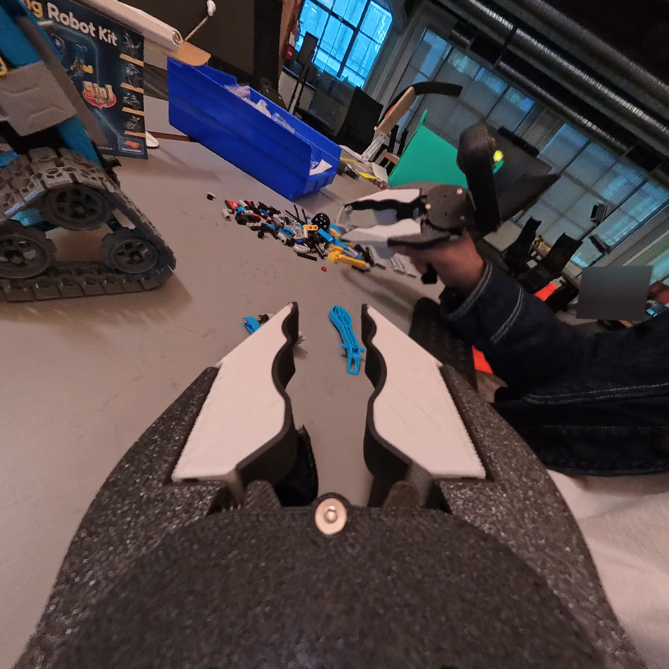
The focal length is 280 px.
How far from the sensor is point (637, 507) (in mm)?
226

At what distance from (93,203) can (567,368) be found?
1.698 feet

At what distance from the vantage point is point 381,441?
0.07m

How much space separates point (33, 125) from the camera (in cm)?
15.5

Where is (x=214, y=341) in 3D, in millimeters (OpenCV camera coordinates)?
(-97, 6, 227)

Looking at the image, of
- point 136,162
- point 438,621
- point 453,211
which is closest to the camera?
point 438,621

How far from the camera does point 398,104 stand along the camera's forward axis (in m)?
1.31

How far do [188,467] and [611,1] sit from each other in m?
5.83

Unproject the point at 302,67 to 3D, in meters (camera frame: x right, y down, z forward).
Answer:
(-0.377, -3.124, 3.283)

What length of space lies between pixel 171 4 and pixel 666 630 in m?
0.71

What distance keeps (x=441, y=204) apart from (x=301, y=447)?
0.32 meters

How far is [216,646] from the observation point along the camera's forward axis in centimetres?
3.8

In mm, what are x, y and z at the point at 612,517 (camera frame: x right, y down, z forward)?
(230, 151, 232)

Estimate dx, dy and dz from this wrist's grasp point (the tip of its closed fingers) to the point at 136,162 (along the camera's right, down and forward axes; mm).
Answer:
(-259, -211, 215)

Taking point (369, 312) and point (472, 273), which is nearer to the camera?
point (369, 312)

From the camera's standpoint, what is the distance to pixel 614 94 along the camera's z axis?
3.86 m

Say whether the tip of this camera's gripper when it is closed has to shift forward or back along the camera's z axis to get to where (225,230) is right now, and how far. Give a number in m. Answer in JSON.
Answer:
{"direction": "forward", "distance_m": 0.201}

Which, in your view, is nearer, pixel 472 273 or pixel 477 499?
pixel 477 499

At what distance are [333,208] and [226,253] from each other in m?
0.40

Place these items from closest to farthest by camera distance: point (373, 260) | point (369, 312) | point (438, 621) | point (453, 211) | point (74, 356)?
1. point (438, 621)
2. point (369, 312)
3. point (74, 356)
4. point (453, 211)
5. point (373, 260)

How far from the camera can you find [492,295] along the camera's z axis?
0.37 metres

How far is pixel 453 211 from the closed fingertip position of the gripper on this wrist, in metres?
0.27

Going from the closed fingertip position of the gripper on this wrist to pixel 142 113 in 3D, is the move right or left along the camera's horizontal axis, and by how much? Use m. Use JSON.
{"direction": "left", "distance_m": 0.244}

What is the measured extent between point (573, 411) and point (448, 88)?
1640mm

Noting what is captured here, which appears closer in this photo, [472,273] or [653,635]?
[653,635]

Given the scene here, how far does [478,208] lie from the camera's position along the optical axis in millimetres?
317

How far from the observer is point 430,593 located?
0.140 feet
